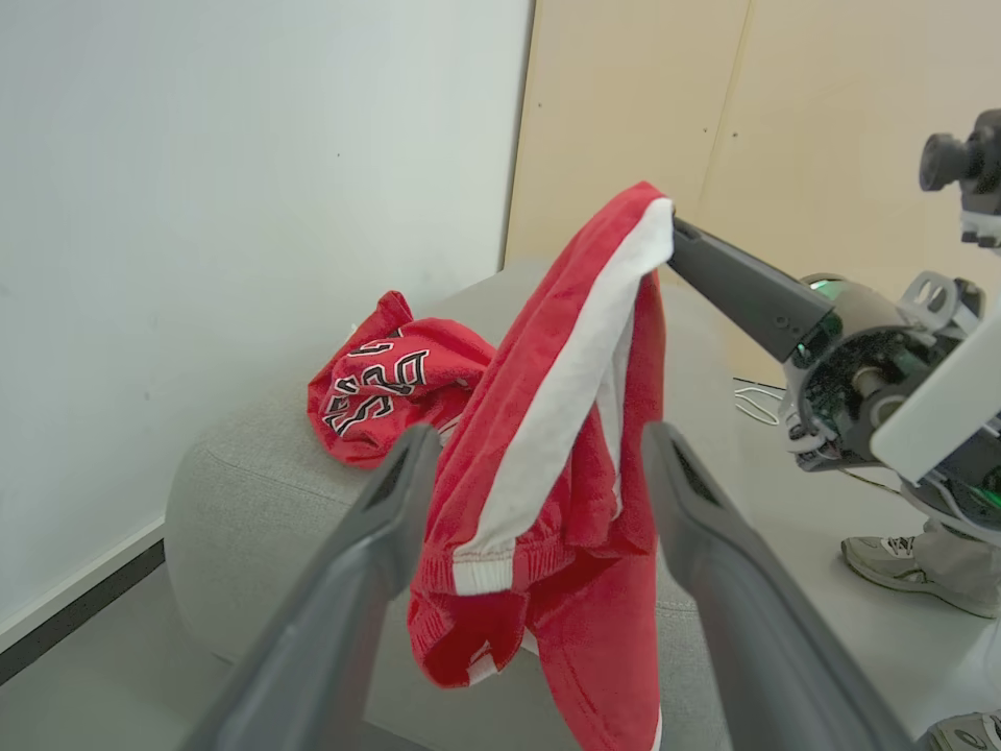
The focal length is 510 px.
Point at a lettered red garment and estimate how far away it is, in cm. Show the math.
Pixel: (398, 379)
Opposite edges: (337, 458), (452, 321)
Size in pixels = sqrt((452 - 337)**2 + (458 - 321)**2) = 179 px
True size ~ 15.3 cm
Depth = focal length * true size / size in pixels = 510 * 15.3 / 179 = 43.6 cm
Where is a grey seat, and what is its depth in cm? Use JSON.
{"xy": [264, 493], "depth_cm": 44.0}
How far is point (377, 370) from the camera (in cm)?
41.7
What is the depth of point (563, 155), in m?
1.487
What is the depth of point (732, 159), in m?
1.365
